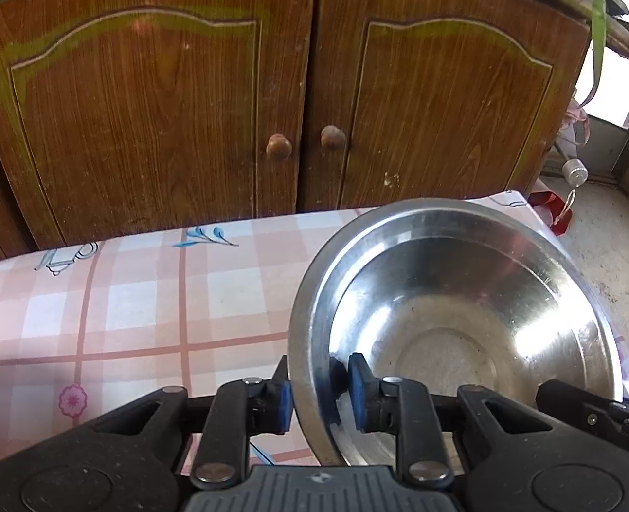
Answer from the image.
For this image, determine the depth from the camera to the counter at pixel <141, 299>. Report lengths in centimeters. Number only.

20.4

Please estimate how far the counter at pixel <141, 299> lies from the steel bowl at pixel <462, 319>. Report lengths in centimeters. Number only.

18.7

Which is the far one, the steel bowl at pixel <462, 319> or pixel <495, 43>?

pixel <495, 43>

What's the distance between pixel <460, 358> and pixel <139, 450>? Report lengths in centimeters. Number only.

15.3

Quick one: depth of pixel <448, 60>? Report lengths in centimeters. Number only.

33.8

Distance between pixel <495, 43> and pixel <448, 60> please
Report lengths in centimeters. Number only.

6.7

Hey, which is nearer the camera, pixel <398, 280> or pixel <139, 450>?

pixel <139, 450>

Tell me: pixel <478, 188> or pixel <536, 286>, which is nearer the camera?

pixel <536, 286>

